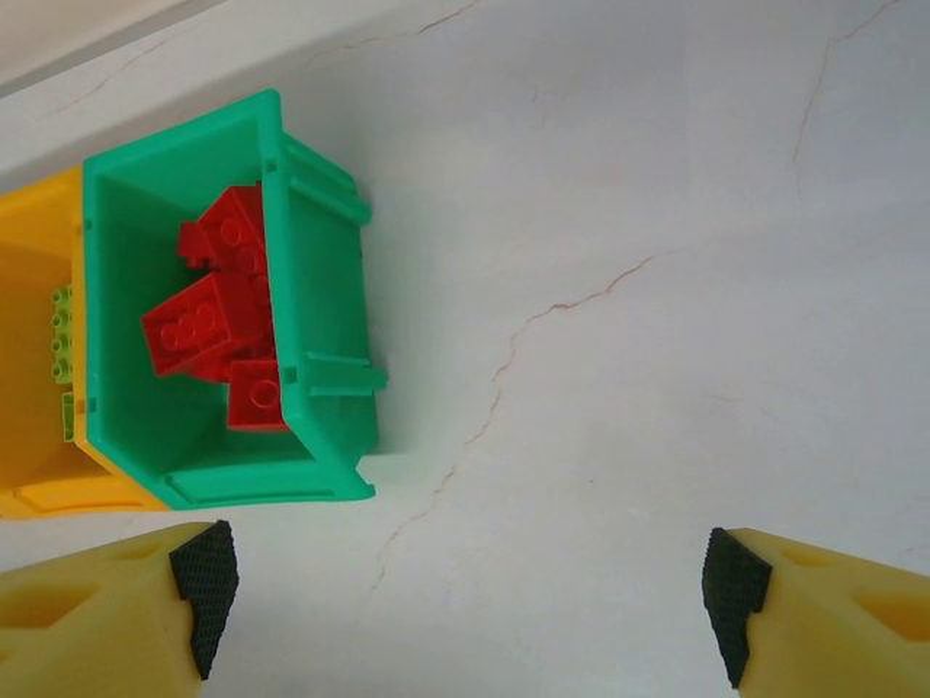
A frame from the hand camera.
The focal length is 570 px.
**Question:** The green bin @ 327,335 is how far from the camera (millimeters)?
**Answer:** 254 mm

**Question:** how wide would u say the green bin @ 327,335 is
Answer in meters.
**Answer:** 0.131 m

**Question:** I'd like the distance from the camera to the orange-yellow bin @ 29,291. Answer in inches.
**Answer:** 14.0 in

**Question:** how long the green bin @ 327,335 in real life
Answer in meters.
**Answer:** 0.186 m

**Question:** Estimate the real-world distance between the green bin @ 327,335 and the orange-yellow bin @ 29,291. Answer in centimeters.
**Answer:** 23.7 cm

